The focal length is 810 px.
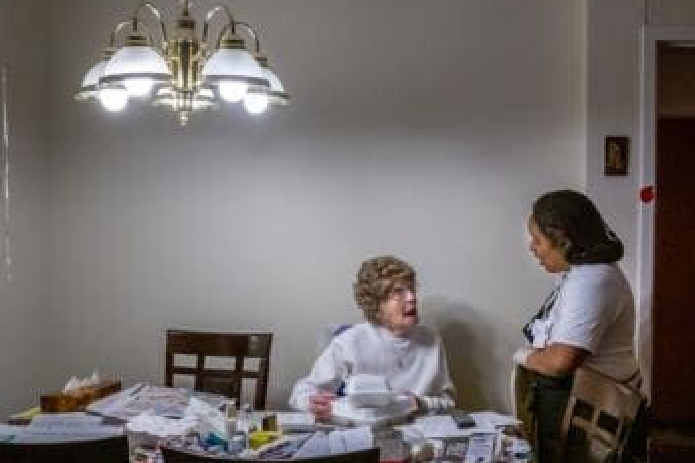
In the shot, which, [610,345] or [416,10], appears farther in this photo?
[416,10]

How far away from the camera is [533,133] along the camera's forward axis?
3348mm

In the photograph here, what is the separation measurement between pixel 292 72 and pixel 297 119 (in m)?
0.20

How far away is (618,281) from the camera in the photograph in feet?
7.82

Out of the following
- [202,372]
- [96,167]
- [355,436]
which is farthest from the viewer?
[96,167]

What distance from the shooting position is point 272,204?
141 inches

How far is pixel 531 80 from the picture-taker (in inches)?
132

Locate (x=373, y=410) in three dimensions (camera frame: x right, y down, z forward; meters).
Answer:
(0.08, 0.53, 2.36)

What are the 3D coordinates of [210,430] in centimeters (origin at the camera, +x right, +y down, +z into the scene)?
(-35, 51, 212)

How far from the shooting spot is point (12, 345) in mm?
3529

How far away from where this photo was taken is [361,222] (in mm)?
3509

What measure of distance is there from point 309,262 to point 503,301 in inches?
33.7

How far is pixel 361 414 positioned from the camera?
2358 mm

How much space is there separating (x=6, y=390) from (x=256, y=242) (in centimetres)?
119

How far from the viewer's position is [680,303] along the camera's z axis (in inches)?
187

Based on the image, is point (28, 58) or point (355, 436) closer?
point (355, 436)

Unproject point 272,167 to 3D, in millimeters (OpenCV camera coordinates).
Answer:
(-318, -274, 3583)

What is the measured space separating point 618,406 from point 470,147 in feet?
5.66

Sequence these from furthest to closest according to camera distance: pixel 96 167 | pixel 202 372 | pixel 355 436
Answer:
pixel 96 167 → pixel 202 372 → pixel 355 436

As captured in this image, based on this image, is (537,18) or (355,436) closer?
(355,436)

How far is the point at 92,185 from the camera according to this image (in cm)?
374

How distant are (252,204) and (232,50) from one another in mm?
1512

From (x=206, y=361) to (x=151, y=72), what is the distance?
1.84 metres
